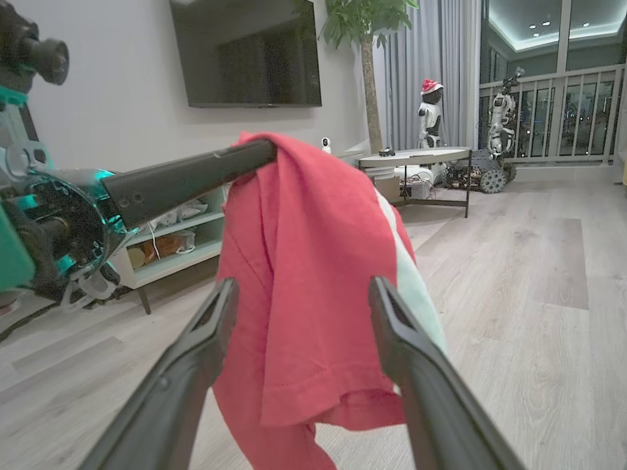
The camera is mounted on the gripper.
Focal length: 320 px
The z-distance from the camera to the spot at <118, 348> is 1.15 metres.
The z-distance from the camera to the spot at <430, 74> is 3.47 metres.
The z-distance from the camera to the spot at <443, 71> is 3.42 metres.
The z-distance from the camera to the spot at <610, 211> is 2.13 metres.
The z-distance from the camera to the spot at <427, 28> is 3.38 metres.
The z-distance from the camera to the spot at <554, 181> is 3.16 metres.
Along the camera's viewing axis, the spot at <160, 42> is 1.68 metres out.
